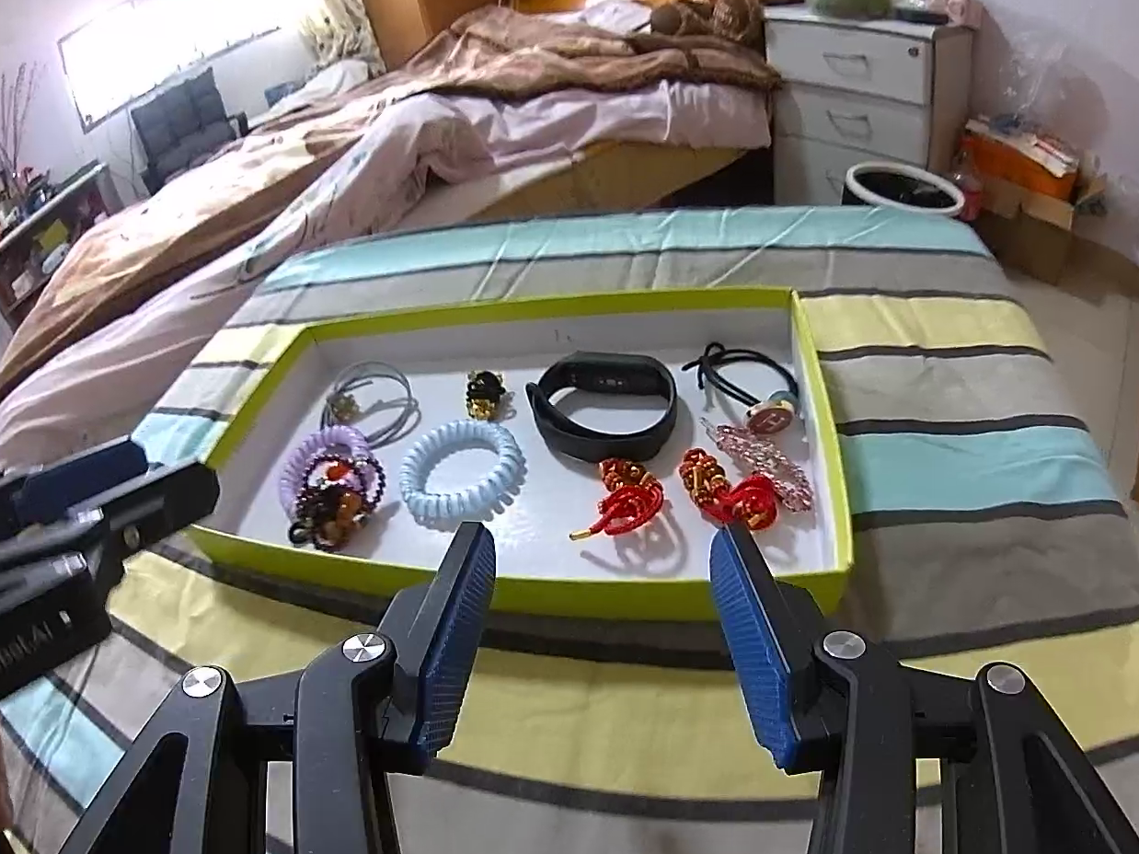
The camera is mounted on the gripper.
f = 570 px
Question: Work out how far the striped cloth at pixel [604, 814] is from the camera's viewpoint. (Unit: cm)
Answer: roughly 13.5 cm

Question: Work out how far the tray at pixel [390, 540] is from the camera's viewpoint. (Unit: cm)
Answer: roughly 22.0 cm

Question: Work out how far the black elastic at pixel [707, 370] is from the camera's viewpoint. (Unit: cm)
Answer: roughly 26.0 cm

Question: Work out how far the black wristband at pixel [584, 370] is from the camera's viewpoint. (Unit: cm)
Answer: roughly 25.9 cm

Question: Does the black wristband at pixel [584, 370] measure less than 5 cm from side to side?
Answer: no

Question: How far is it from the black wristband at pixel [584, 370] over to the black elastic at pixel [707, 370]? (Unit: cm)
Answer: roughly 5.7 cm

